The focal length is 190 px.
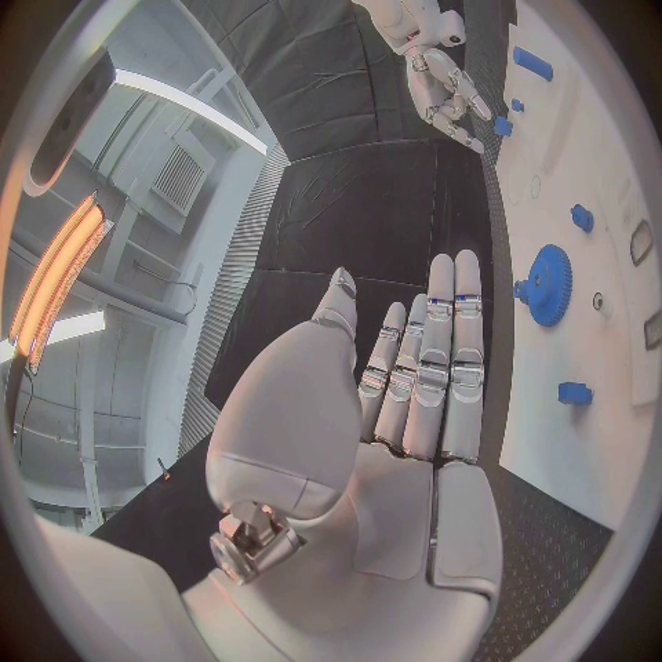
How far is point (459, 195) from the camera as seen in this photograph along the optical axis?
0.65m

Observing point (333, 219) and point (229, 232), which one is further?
point (229, 232)

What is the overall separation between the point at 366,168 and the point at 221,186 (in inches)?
61.71

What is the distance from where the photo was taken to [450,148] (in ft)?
2.35

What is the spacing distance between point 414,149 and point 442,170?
0.21 m

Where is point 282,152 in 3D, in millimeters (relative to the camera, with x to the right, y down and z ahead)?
(-462, -1289, 1342)

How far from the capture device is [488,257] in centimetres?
56.1

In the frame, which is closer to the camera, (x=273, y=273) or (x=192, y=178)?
(x=273, y=273)

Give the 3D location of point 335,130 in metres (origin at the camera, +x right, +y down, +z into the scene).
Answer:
(0.014, -1.056, 0.950)

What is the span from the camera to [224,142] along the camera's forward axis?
5.306 feet

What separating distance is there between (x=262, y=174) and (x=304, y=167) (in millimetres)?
537

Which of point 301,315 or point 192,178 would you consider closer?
point 301,315

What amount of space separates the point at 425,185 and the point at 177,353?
2055mm

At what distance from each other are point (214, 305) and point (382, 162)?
136.1 cm

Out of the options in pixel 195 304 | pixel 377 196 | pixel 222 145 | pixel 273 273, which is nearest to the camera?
pixel 377 196

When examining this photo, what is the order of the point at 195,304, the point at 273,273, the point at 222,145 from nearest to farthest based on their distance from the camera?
the point at 273,273, the point at 195,304, the point at 222,145

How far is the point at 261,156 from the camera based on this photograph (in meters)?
1.49

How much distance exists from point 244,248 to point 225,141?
1.63 meters

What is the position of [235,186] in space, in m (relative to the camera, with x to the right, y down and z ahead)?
(-0.968, -1.144, 1.476)

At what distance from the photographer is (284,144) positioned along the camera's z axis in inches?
44.16

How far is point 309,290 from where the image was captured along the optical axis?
0.86 meters

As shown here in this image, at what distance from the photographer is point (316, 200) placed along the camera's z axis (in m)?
0.98

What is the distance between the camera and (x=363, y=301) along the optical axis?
74.9 centimetres
